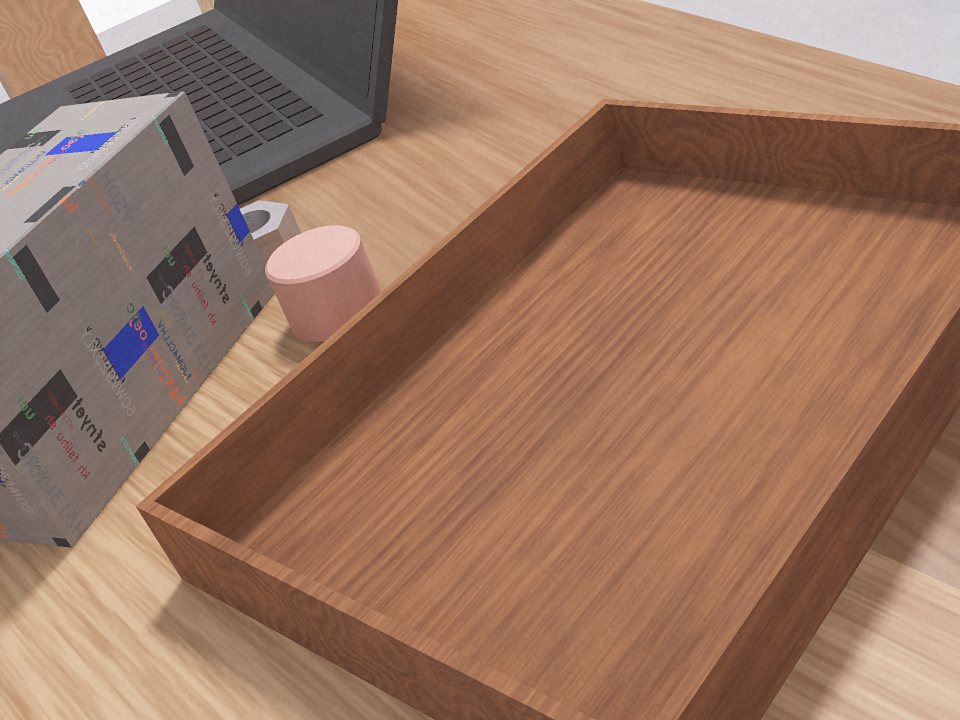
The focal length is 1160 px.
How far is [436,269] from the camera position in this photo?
1.483 feet

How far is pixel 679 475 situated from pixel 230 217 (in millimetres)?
244

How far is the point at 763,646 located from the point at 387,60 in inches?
16.92

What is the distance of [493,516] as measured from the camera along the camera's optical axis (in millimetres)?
372

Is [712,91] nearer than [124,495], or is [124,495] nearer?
[124,495]

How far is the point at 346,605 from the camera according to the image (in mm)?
313

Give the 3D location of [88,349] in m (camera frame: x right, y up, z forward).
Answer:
(-0.146, 0.004, 0.432)

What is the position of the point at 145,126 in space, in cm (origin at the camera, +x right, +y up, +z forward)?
(-13.2, 9.2, 45.9)

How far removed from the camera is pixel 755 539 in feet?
1.093

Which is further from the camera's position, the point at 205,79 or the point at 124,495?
the point at 205,79

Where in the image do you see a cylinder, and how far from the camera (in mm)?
(322, 280), 471 mm

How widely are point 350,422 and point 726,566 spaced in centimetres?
16.2

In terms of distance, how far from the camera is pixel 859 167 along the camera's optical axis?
0.449 m

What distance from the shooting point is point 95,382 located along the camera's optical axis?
1.428 feet

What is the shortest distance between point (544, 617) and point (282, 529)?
108 millimetres

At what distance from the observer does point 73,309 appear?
16.74 inches

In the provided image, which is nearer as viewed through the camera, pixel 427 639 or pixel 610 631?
pixel 427 639

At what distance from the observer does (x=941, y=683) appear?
284 mm
